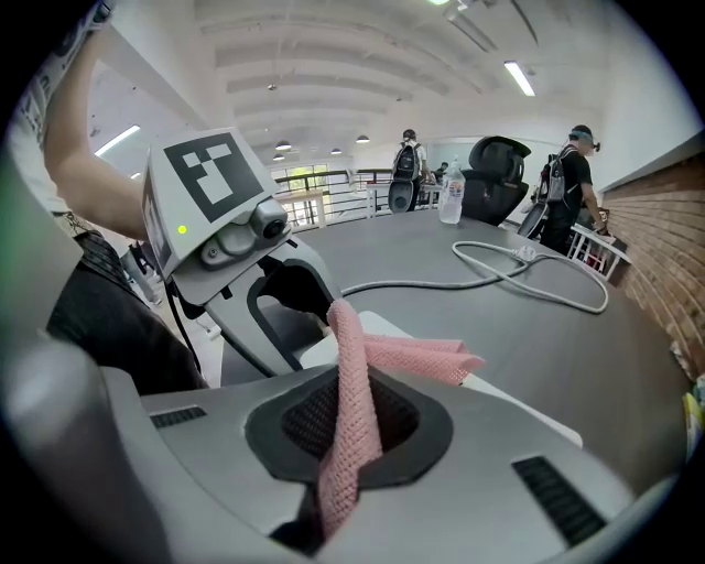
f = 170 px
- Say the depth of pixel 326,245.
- roughly 39.1 cm
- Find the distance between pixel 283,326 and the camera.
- roughly 18.9 cm
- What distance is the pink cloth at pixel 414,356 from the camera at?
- roughly 11.4 cm
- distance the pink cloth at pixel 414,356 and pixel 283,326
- roughly 15.2 cm
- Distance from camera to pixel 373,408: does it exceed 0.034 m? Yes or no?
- yes
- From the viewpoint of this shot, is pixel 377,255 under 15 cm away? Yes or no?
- no
